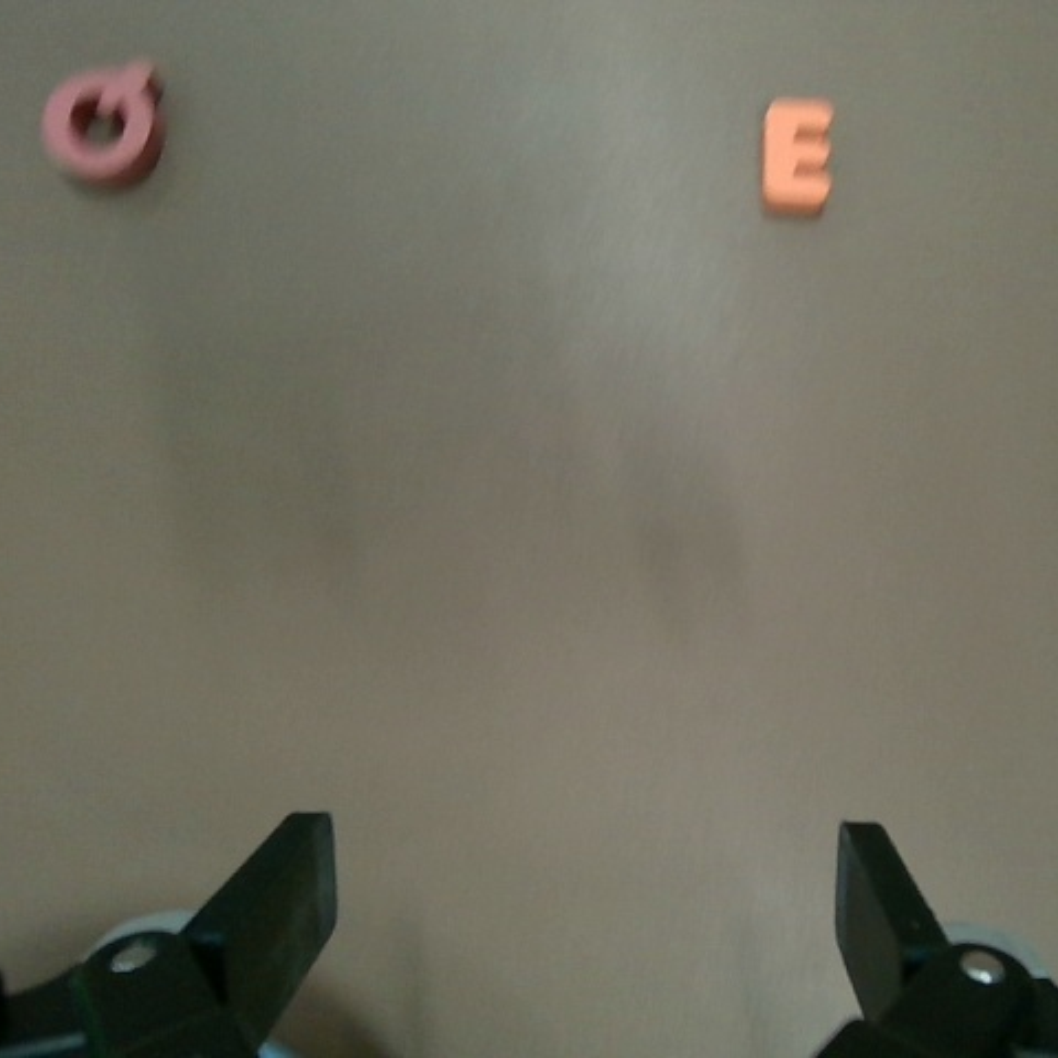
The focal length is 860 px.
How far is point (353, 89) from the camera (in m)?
0.27
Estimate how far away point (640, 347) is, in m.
0.26
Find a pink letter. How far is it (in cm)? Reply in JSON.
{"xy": [122, 93], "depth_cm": 25.9}
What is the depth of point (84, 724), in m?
0.25
